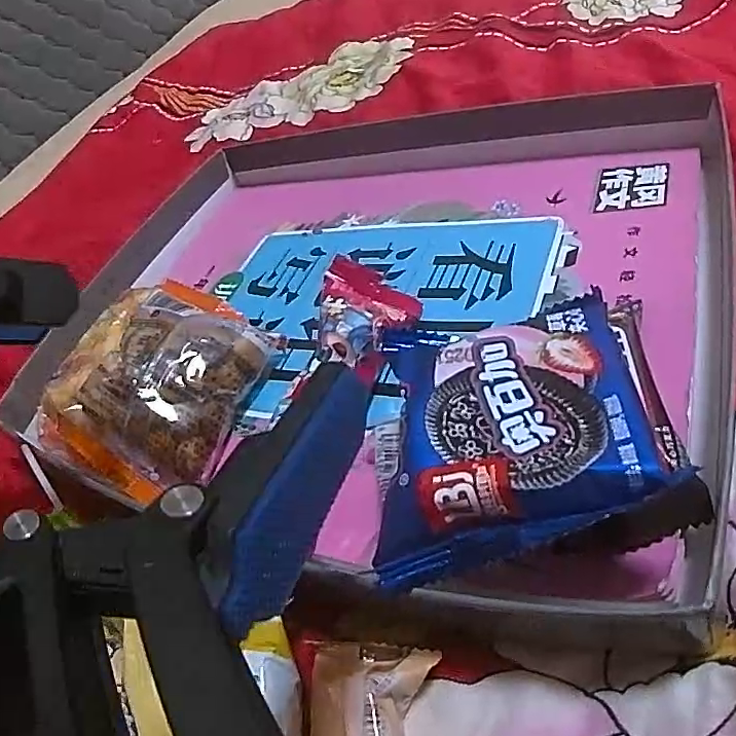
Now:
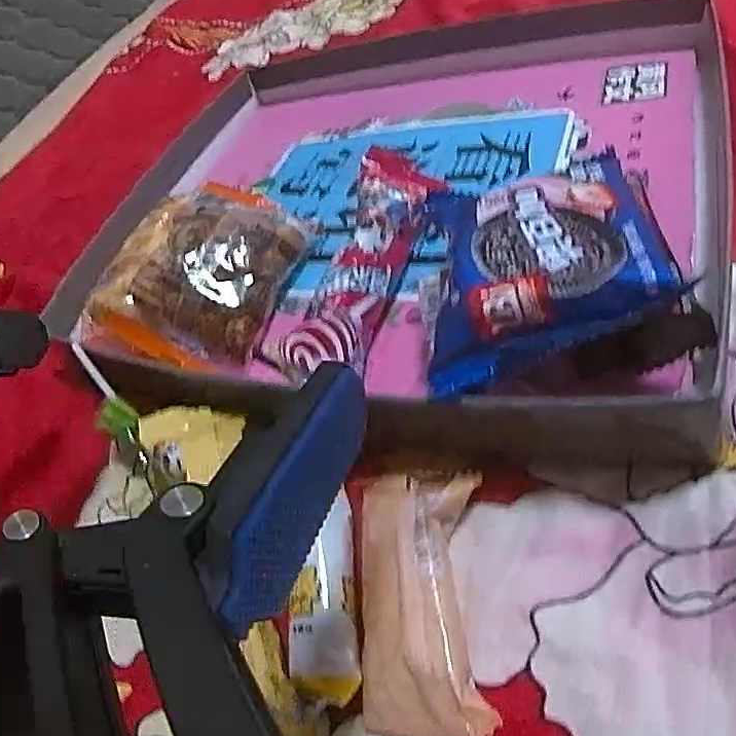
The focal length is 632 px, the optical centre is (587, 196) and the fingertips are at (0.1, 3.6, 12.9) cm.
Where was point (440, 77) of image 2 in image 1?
[423, 170]
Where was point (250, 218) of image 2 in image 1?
[205, 329]
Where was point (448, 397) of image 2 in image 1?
[396, 587]
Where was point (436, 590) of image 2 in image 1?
out of view
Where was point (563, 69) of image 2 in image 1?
[555, 167]
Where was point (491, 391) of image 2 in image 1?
[444, 585]
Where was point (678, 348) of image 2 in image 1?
[668, 528]
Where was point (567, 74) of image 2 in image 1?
[559, 174]
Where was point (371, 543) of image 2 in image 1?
[322, 706]
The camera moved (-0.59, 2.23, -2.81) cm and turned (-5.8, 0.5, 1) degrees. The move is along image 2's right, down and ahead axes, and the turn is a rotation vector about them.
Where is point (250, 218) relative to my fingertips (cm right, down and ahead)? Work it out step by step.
In image 1: (205, 329)
Lens distortion: too large to triangulate
Estimated depth ≈ 23.0 cm
Right of the camera ≈ -13.7 cm
Down from the camera ≈ 0.9 cm
Offset = (right, down, depth) - fingertips = (-13.7, 0.9, 23.0) - (0.1, 3.6, 12.9) = (-13.8, -2.7, 10.1) cm
Would closing now pinch that exact spot? no
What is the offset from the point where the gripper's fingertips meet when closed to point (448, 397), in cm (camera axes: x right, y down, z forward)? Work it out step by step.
In image 1: (396, 587)
Lens distortion: too large to triangulate
Estimated depth ≈ 14.6 cm
Right of the camera ≈ -3.4 cm
Down from the camera ≈ 4.9 cm
Offset = (right, down, depth) - fingertips = (-3.4, 4.9, 14.6) - (0.1, 3.6, 12.9) = (-3.5, 1.3, 1.7) cm
Would closing now pinch that exact spot? maybe
